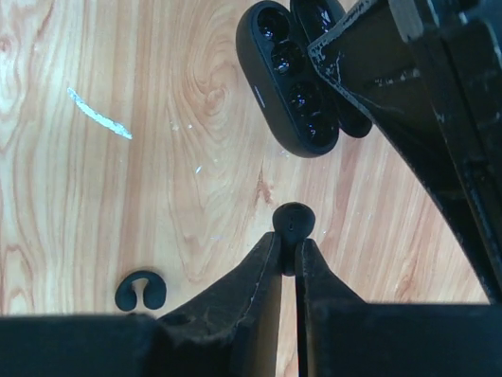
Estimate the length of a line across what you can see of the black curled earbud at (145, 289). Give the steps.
True span ≈ 2.6 cm
Edge pixels: (116, 292), (166, 288)
Apparent span = √((166 − 116)² + (292 − 288)²) = 50 px
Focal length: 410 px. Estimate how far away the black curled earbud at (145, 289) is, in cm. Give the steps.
Depth = focal length × true span ÷ apparent span = 410 × 2.6 ÷ 50 = 21.3 cm
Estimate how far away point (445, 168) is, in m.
0.128
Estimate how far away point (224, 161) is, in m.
0.232
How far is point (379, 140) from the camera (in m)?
0.288
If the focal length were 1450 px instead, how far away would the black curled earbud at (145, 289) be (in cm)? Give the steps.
Depth = focal length × true span ÷ apparent span = 1450 × 2.6 ÷ 50 = 75.4 cm
